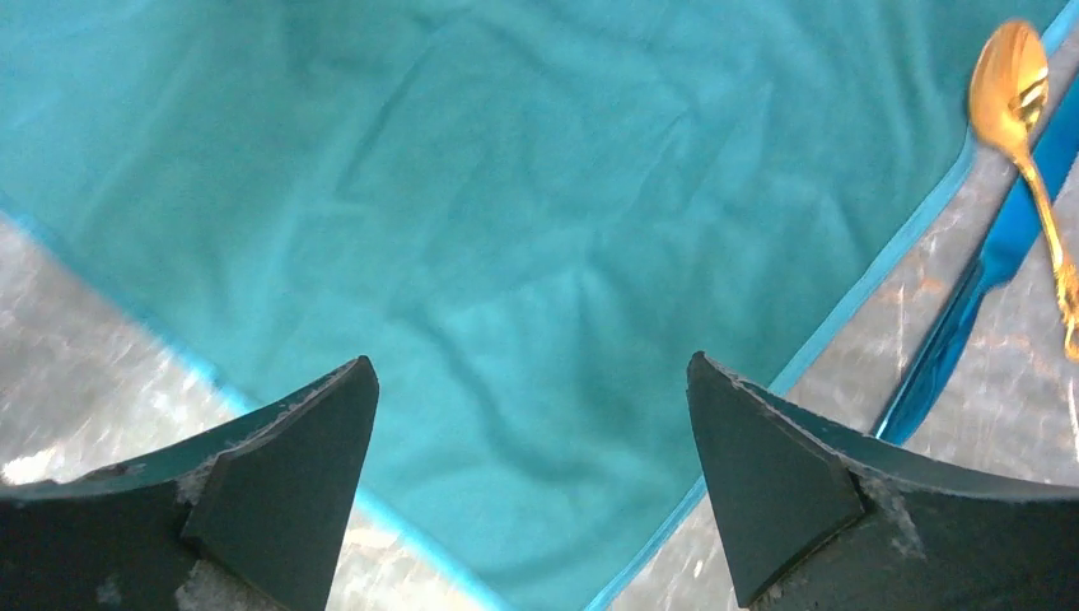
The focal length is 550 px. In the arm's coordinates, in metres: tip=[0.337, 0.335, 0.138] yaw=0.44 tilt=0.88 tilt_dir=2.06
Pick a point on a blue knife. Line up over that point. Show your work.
Blue knife: pixel (990, 270)
Going straight down, the gripper lands at: (551, 338)
Gap right in the image ≈ 0.209 m
Gap up in the image ≈ 0.033 m
Image right, in the arm's axes = (cos(yaw), sin(yaw)) = (cos(0.44), sin(0.44)) = (0.905, 0.426)
Image up, in the arm's axes = (-sin(yaw), cos(yaw)) = (-0.426, 0.905)
Move = gap right * image right + gap up * image up = 0.209 * (0.905, 0.426) + 0.033 * (-0.426, 0.905) = (0.175, 0.119) m
New position = tip + move = (0.337, 0.335) + (0.175, 0.119) = (0.512, 0.454) m
Distance to move = sqrt(0.175^2 + 0.119^2) = 0.212 m
Lined up before moving (within 0.02 m)? 0.212 >= 0.02, so no
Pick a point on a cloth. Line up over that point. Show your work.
Cloth: pixel (522, 196)
Going straight down, the gripper lands at: (551, 338)
Gap right in the image ≈ -0.015 m
Gap up in the image ≈ 0.072 m
Image right, in the arm's axes = (cos(yaw), sin(yaw)) = (cos(0.44), sin(0.44)) = (0.905, 0.426)
Image up, in the arm's axes = (-sin(yaw), cos(yaw)) = (-0.426, 0.905)
Move = gap right * image right + gap up * image up = -0.015 * (0.905, 0.426) + 0.072 * (-0.426, 0.905) = (-0.044, 0.059) m
New position = tip + move = (0.337, 0.335) + (-0.044, 0.059) = (0.293, 0.394) m
Distance to move = sqrt((-0.044)^2 + 0.059^2) = 0.074 m
Lined up before moving (within 0.02 m)? 0.074 >= 0.02, so no
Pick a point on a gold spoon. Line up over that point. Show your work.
Gold spoon: pixel (1009, 82)
Going straight down, the gripper lands at: (551, 338)
Gap right in the image ≈ 0.209 m
Gap up in the image ≈ 0.117 m
Image right, in the arm's axes = (cos(yaw), sin(yaw)) = (cos(0.44), sin(0.44)) = (0.905, 0.426)
Image up, in the arm's axes = (-sin(yaw), cos(yaw)) = (-0.426, 0.905)
Move = gap right * image right + gap up * image up = 0.209 * (0.905, 0.426) + 0.117 * (-0.426, 0.905) = (0.139, 0.195) m
New position = tip + move = (0.337, 0.335) + (0.139, 0.195) = (0.476, 0.530) m
Distance to move = sqrt(0.139^2 + 0.195^2) = 0.239 m
Lined up before moving (within 0.02 m)? 0.239 >= 0.02, so no
